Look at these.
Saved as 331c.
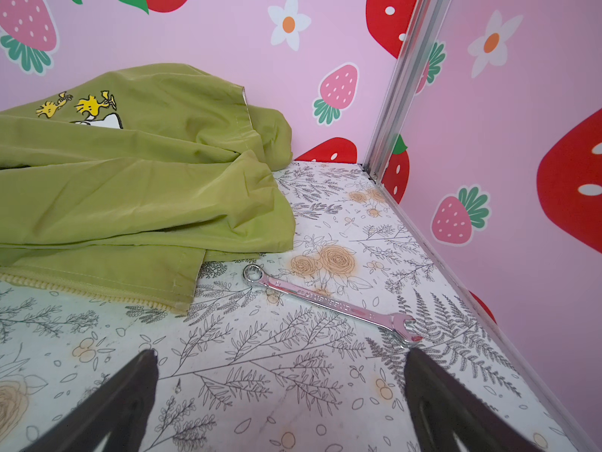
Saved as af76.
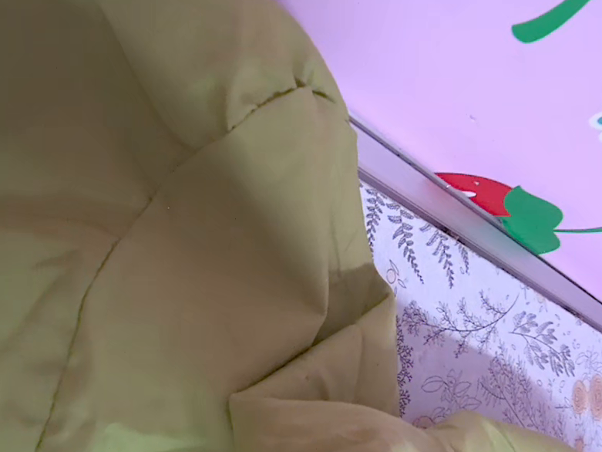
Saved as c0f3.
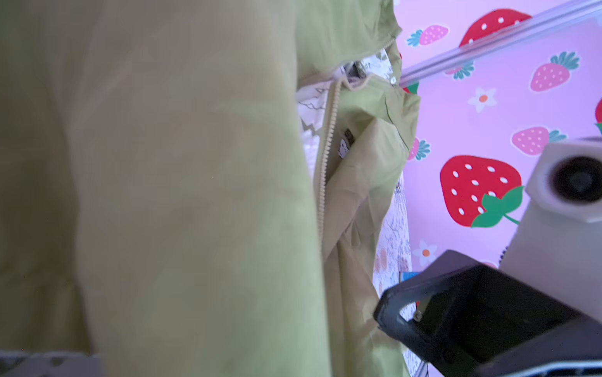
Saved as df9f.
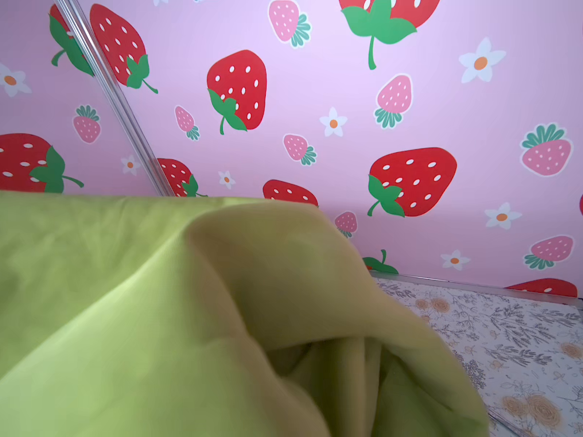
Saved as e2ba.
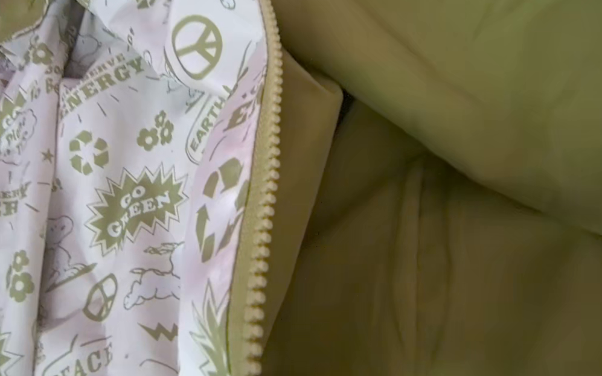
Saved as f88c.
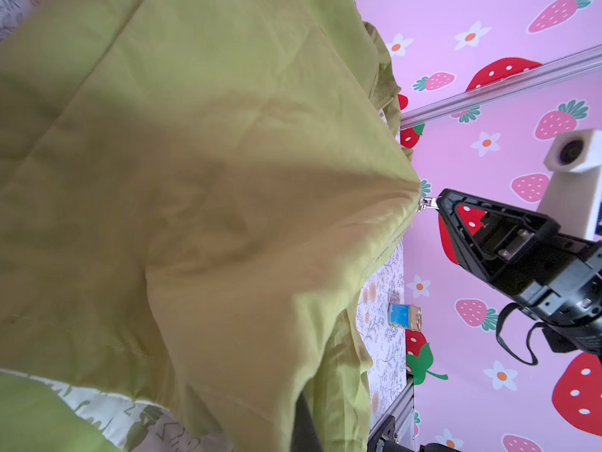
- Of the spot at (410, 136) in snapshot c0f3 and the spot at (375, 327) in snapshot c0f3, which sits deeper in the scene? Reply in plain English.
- The spot at (410, 136) in snapshot c0f3 is deeper.
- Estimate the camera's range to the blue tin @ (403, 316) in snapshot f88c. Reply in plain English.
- 58.7 centimeters or so.
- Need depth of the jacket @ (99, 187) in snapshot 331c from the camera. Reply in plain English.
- Roughly 21.1 centimeters from the viewpoint.
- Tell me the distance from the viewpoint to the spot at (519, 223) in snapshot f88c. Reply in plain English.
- Its depth is about 22.9 centimeters.
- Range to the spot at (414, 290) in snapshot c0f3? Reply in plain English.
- I'd estimate 12.8 centimeters.
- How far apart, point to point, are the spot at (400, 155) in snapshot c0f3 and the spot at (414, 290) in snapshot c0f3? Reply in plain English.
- approx 28.8 centimeters
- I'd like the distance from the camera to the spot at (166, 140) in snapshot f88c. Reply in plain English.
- 15.8 centimeters or so.
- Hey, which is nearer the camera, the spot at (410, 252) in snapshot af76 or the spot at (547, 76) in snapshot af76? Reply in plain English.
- The spot at (547, 76) in snapshot af76 is in front.
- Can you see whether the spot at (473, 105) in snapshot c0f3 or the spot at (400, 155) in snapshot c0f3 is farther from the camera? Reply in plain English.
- The spot at (473, 105) in snapshot c0f3, I'd say.
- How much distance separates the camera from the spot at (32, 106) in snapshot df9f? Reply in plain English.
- 59.7 centimeters or so.
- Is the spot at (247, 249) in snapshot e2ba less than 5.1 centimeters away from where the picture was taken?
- no
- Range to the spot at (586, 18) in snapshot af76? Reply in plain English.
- About 19.7 centimeters.
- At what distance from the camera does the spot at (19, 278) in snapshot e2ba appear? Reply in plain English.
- 23.2 centimeters or so.
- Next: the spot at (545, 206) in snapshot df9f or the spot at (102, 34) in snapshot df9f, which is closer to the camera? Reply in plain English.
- The spot at (545, 206) in snapshot df9f.
